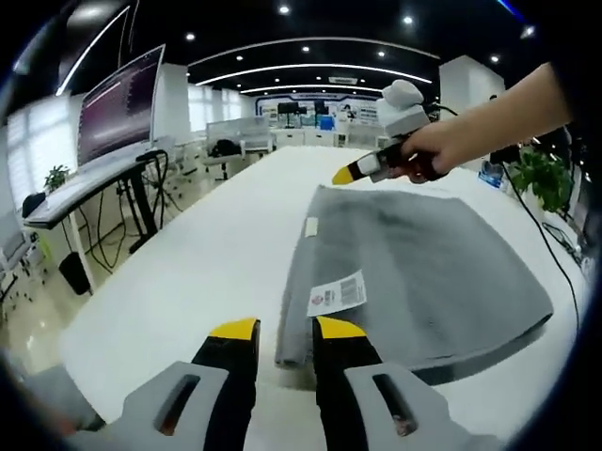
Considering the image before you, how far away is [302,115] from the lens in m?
5.359

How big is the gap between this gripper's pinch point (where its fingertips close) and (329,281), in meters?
0.068

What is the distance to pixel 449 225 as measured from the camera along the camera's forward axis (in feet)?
0.882

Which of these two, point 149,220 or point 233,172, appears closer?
point 149,220

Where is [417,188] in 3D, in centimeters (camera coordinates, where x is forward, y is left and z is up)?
(43.0, -30.9, 10.2)

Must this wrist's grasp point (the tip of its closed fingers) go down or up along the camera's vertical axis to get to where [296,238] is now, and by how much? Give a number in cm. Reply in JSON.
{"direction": "up", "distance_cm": 3.9}

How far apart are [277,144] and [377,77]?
15.910 feet

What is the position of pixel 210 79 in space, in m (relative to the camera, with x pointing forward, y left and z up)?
(4.083, 2.394, 4.221)

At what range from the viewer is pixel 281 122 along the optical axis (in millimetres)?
5574

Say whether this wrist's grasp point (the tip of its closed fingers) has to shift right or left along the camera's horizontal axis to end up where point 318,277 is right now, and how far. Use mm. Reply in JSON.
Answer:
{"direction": "right", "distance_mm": 25}

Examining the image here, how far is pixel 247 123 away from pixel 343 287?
2877 millimetres

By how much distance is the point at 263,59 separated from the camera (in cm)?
361.6

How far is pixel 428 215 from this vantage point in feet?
0.986

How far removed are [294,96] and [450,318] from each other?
23.229 feet

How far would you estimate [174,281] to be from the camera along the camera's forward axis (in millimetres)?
181

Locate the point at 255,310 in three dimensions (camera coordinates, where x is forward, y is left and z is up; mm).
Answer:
(157, 34, -69)

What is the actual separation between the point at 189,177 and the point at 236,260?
3986 millimetres

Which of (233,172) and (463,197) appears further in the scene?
(233,172)

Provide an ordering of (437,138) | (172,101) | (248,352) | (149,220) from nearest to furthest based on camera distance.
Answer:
(248,352) < (437,138) < (149,220) < (172,101)

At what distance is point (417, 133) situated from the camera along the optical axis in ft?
0.658

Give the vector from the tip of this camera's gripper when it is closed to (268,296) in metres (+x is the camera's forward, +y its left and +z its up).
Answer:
(0.046, 0.021, -0.010)

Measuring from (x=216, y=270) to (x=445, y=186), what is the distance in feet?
2.073

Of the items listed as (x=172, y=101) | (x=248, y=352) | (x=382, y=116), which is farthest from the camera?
(x=172, y=101)

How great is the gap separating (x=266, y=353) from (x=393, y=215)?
276 millimetres

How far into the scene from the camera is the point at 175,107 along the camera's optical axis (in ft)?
9.768

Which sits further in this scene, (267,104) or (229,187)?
(267,104)

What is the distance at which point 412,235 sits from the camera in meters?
0.248
